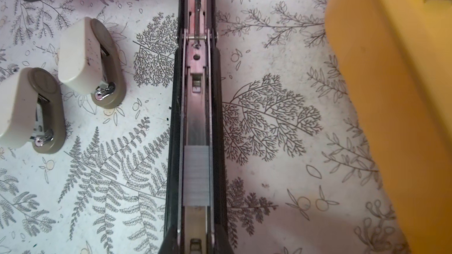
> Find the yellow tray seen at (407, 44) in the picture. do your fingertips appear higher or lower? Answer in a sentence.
In the picture, the fingertips appear lower than the yellow tray seen at (407, 44).
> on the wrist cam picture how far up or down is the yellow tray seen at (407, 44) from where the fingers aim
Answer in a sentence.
You need 0.081 m up.
